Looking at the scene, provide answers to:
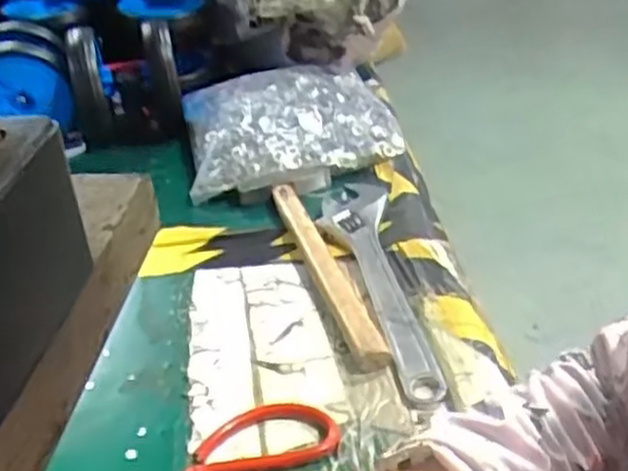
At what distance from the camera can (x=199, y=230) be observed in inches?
29.28

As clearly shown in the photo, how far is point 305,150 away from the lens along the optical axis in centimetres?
81.4

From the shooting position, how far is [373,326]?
23.42 inches

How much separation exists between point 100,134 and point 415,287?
1.780 ft

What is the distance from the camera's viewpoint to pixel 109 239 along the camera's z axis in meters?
0.14

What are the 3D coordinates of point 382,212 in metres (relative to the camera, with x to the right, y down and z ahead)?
(0.065, -0.022, 0.724)

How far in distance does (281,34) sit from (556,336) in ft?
3.15

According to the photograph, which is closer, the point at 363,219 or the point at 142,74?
the point at 363,219

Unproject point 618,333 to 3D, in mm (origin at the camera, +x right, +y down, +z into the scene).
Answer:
(152, 49, 380)

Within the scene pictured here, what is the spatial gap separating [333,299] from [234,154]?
0.865 feet

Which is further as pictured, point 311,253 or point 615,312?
point 615,312

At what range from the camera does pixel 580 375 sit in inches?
14.68

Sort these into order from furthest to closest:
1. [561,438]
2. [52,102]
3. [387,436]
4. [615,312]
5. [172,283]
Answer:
[615,312], [52,102], [172,283], [387,436], [561,438]

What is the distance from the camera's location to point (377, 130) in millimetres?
836

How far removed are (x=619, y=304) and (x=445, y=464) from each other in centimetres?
143.0

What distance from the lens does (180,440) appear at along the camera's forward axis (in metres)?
0.53

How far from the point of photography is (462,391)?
1.712 feet

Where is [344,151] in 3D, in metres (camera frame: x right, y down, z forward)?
(0.032, -0.089, 0.808)

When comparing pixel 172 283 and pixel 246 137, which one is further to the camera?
pixel 246 137

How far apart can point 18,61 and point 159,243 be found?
31.7cm

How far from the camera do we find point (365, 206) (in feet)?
2.39

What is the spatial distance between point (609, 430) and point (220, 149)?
21.93 inches

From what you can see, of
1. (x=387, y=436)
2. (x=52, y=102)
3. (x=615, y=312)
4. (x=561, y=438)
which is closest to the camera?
(x=561, y=438)
